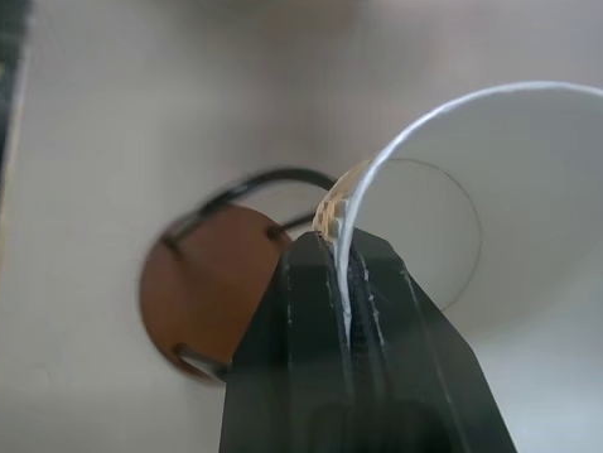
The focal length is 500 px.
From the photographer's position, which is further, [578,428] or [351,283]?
[578,428]

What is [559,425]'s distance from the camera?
11.4 centimetres

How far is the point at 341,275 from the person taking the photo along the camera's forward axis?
0.07 m

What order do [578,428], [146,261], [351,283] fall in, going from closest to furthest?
1. [351,283]
2. [578,428]
3. [146,261]

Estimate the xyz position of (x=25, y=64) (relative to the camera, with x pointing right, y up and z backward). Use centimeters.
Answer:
(-16.3, 9.5, -28.0)

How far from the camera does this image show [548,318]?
130mm

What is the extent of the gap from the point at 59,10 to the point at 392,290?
1.006ft

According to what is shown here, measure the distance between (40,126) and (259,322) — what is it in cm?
26.5

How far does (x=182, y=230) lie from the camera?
0.29 m

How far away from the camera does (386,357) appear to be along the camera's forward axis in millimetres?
63

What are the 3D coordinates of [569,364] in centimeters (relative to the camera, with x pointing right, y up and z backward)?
(6.3, -3.3, -12.1)

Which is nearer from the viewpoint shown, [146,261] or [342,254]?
[342,254]

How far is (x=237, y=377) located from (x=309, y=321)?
0.038ft

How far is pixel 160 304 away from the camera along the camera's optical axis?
0.28 metres

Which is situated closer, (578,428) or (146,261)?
(578,428)

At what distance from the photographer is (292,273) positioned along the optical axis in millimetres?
73

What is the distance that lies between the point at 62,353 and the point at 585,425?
246mm

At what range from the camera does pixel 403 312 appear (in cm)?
6.8

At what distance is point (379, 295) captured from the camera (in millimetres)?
70

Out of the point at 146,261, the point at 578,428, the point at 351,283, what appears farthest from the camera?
the point at 146,261

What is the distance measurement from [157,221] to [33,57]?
12.3cm

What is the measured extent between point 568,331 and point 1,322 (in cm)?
26.1

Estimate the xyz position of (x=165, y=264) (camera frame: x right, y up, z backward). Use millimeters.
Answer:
(-79, -22, -288)
